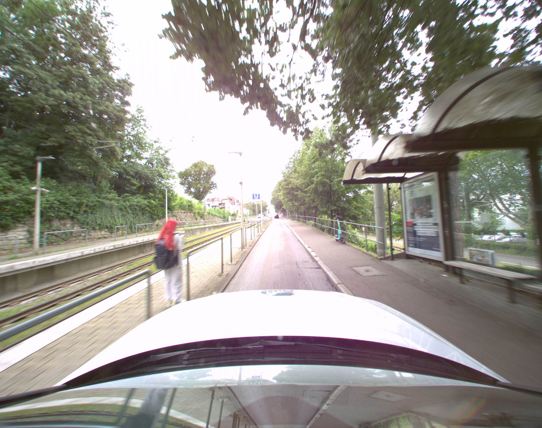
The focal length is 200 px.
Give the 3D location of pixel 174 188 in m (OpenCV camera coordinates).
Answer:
(-11.71, -2.85, 23.68)

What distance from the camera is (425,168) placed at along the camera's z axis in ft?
14.4

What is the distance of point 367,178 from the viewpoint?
233 inches

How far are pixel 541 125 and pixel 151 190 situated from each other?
24.1 m

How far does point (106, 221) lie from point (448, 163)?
19.3 m

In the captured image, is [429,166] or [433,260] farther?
[433,260]

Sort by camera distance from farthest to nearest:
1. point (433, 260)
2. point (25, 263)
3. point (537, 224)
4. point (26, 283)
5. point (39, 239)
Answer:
point (39, 239) > point (26, 283) > point (25, 263) > point (433, 260) > point (537, 224)

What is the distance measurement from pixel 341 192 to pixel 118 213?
1727 cm

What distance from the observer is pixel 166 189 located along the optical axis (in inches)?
913

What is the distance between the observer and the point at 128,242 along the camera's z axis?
12.5 metres

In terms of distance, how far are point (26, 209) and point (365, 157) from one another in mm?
15557

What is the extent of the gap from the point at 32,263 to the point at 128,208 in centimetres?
1080

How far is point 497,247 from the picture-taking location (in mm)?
28412

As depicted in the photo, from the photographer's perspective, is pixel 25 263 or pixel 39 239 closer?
pixel 25 263

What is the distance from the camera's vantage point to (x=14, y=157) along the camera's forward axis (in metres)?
11.2

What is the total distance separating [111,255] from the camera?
11774mm

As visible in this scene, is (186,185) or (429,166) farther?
(186,185)

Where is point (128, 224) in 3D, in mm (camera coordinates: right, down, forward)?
(-12313, 965, 17086)

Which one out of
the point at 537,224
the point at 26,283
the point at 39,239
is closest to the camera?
the point at 537,224

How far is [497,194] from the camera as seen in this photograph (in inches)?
1017

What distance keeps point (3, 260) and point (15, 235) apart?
2.68 metres

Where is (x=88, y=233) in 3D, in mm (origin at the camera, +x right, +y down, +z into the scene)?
(-12413, 1344, 13549)

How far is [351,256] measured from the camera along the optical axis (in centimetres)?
660
